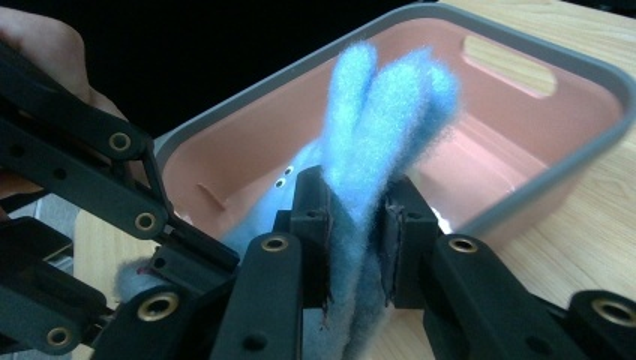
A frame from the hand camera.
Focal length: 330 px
Operator: Find the depth of the bin at <527, 197>.
[1] 29.4 centimetres
[2] 7.6 centimetres
[3] 3.9 centimetres
[4] 15.0 centimetres
Robot: 4
Operator: Does the spot at <77, 170> or the spot at <605, 108> sit farther from the camera?
[1] the spot at <605, 108>
[2] the spot at <77, 170>
Robot: 1
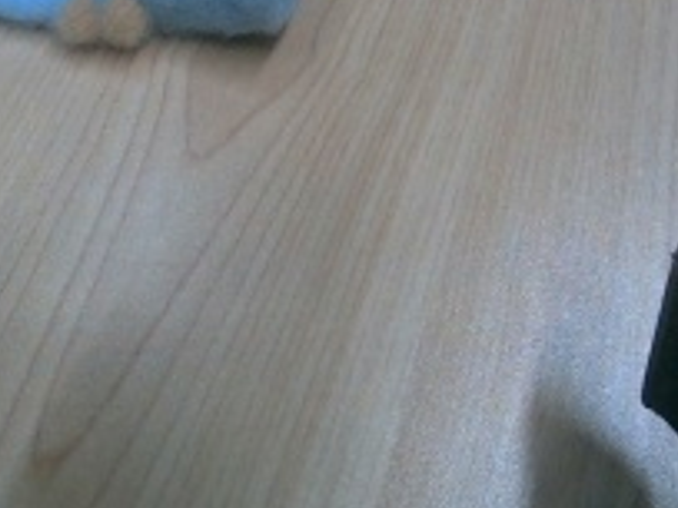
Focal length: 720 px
Operator: Find the depth of the spot at <194, 469>.
[1] 10.0 centimetres
[2] 26.6 centimetres
[3] 16.3 centimetres
Robot: 1
